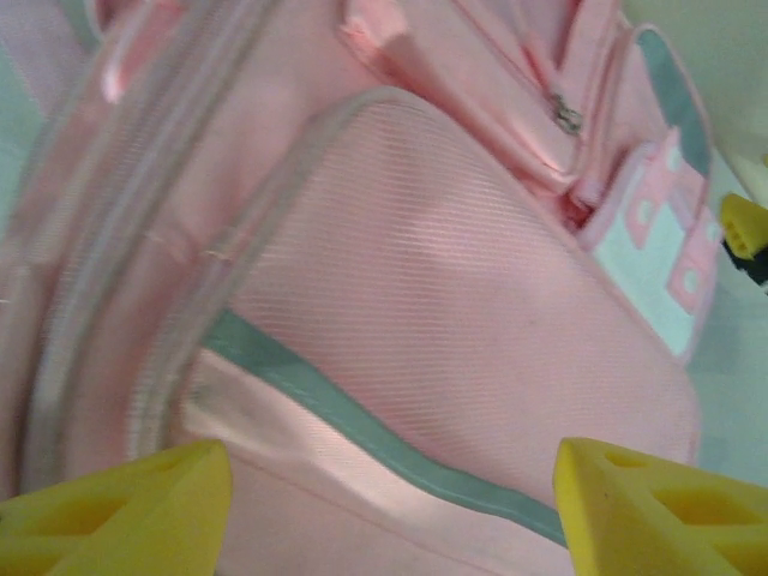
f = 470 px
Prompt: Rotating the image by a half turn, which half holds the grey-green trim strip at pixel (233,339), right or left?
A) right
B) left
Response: A)

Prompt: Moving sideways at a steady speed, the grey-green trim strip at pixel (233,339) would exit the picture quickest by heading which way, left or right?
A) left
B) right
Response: A)

